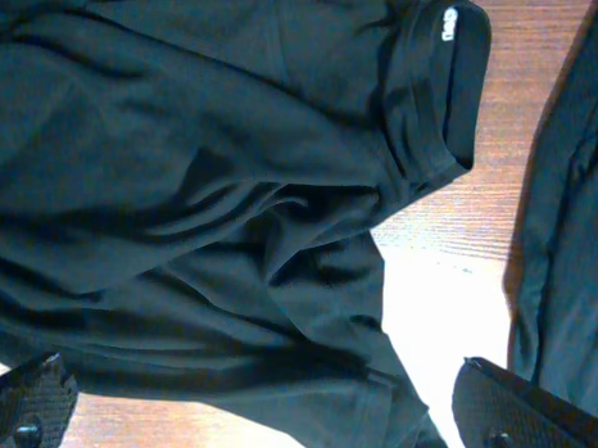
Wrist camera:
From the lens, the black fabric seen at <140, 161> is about 31.0 cm away.
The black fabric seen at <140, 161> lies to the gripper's left.
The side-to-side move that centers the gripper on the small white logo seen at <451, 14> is 13.1 cm right.
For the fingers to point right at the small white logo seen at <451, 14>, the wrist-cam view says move up.
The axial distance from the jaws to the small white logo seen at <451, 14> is 25.6 cm.
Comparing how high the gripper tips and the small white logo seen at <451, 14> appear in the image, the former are lower.
